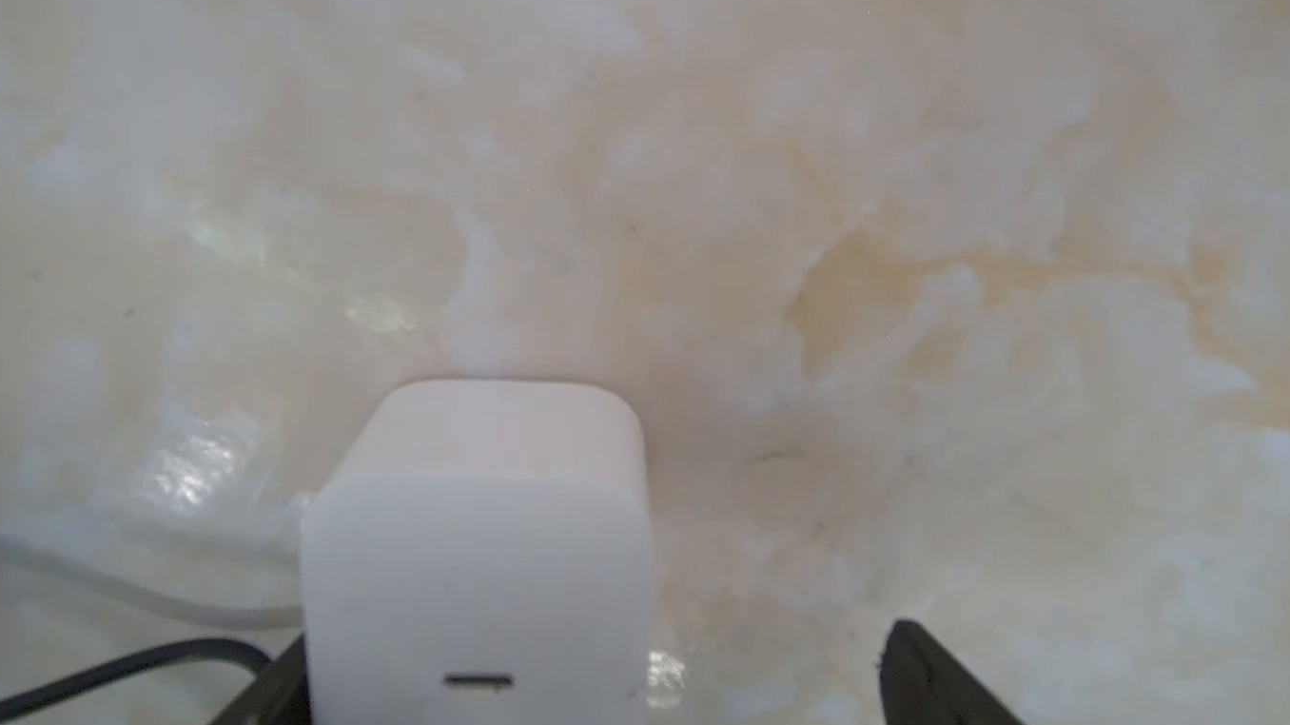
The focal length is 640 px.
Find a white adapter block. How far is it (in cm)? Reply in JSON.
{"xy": [477, 524], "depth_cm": 6.7}
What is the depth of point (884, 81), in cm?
8.5
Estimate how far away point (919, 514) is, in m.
0.100
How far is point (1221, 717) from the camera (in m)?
0.112
